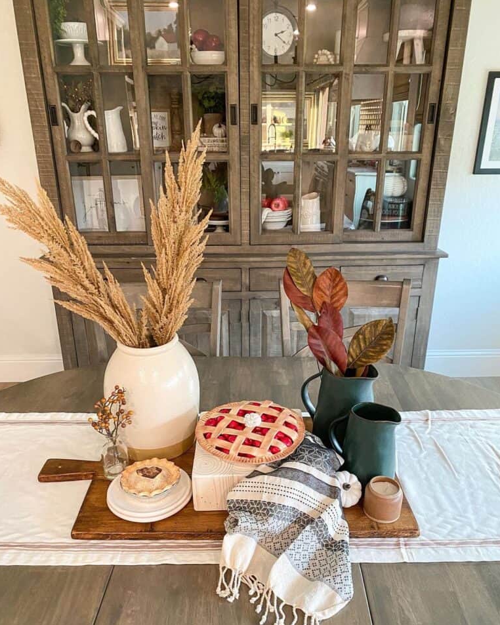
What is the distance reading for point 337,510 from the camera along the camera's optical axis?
0.83 meters

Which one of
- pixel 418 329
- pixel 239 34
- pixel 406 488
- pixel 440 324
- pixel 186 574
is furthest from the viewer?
pixel 440 324

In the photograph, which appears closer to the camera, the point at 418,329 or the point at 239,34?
the point at 239,34

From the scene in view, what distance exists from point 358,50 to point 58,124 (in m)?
1.34

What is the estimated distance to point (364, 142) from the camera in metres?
2.27

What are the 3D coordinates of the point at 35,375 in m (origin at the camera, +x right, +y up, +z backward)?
(-1.29, -0.38, -2.98)

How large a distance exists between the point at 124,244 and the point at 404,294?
1.36 metres

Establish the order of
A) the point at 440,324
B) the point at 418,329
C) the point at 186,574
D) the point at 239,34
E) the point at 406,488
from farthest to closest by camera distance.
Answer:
the point at 440,324, the point at 418,329, the point at 239,34, the point at 406,488, the point at 186,574

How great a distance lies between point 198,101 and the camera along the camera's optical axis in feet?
7.19

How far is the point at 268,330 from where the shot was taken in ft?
7.54

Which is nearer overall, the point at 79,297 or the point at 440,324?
the point at 79,297

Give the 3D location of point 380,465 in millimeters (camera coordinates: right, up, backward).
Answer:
(239, -279, -902)

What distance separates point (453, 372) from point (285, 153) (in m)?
1.73

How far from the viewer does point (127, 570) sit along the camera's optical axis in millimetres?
806

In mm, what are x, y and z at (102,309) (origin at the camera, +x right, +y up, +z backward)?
(-271, 6, -906)

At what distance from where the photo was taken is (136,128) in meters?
2.22

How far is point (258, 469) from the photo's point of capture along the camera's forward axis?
2.91ft

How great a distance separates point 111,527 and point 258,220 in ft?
5.48

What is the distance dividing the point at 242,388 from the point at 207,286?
0.41 meters

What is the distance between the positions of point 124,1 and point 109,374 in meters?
1.78

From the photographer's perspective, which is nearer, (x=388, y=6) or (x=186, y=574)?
(x=186, y=574)

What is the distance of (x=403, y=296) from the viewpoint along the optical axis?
157cm

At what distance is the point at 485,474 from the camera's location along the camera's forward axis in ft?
3.38
